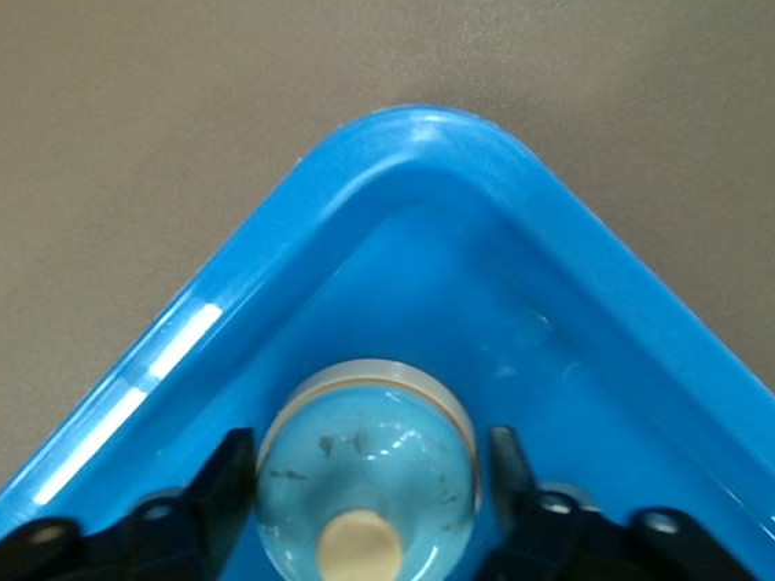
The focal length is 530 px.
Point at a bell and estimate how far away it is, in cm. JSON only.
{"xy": [367, 462], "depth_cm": 12.5}
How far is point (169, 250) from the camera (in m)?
0.161
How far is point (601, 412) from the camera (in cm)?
16.1
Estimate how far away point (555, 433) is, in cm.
16.2
